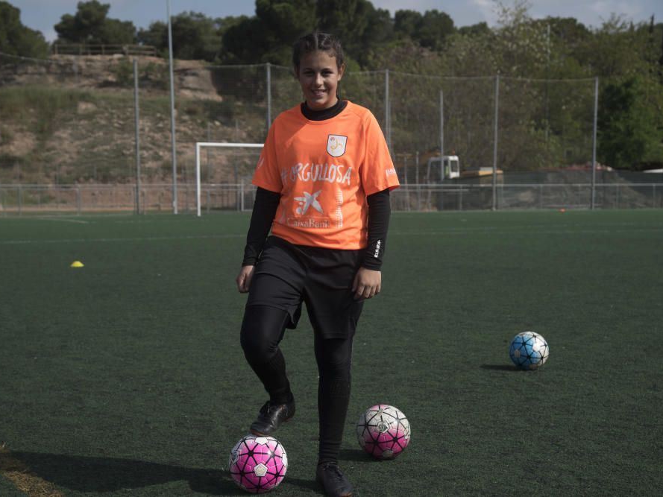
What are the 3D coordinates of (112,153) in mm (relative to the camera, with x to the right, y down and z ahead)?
(-11625, -5022, 45278)

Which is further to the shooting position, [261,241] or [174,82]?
[174,82]

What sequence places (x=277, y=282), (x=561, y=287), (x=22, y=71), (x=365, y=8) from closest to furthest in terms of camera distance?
(x=277, y=282) → (x=561, y=287) → (x=22, y=71) → (x=365, y=8)

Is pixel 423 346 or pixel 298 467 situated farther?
pixel 423 346

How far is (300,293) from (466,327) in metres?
3.63

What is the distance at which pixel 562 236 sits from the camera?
1743cm

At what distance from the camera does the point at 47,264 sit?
11.6 metres

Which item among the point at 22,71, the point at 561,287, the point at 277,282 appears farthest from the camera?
the point at 22,71

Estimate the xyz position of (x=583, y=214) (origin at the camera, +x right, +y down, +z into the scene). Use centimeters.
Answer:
(836, -111, 2842)

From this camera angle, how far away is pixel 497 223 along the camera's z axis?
911 inches

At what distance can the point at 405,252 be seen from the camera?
1374 cm

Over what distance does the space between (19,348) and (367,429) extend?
10.8 feet

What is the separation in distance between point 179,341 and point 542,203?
100ft

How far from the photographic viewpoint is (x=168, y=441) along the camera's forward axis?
390cm

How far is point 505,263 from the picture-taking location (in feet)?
39.1

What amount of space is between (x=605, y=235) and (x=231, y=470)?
1590 cm

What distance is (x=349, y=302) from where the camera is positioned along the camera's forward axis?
11.3 feet

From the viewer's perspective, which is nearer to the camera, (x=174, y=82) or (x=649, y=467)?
(x=649, y=467)

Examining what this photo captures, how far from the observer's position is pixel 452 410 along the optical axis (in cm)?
441

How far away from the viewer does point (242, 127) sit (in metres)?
30.9

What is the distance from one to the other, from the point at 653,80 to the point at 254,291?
2600 inches

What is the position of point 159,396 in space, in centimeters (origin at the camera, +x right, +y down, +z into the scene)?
(-95, 81, 471)

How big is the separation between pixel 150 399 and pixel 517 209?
98.8 feet
